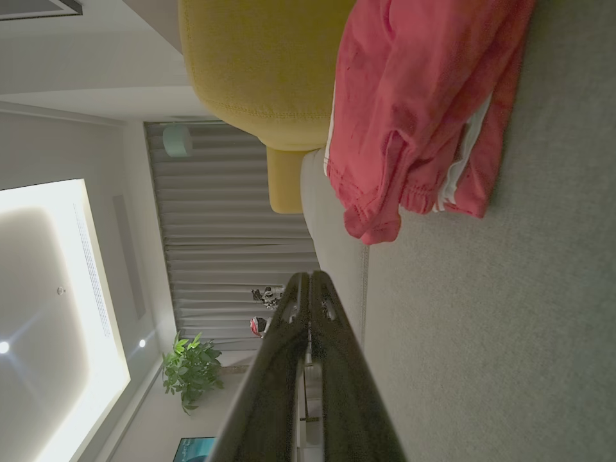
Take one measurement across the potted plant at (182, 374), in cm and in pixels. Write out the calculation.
Physical span ≈ 68.1 cm
Edge pixels: (165, 389), (214, 349)
Span in the image = √((214 − 165)² + (389 − 349)²) = 63 px
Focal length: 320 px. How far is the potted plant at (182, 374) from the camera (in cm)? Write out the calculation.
Depth = focal length × physical span / span in the image = 320 × 68.1 / 63 = 345.9 cm
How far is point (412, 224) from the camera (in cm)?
27.5
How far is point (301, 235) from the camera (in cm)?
399.7
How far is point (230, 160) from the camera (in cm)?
370.6
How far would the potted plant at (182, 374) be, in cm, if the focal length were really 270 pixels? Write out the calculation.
Depth = focal length × physical span / span in the image = 270 × 68.1 / 63 = 291.9 cm
